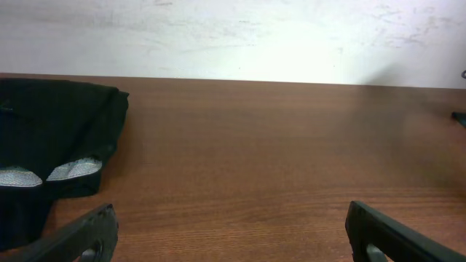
How far left or right should I steer the arm to line up with the black garment near column 62, row 116 (centimeters)? Tell me briefly.
Answer: About 23.1 centimeters left, I think.
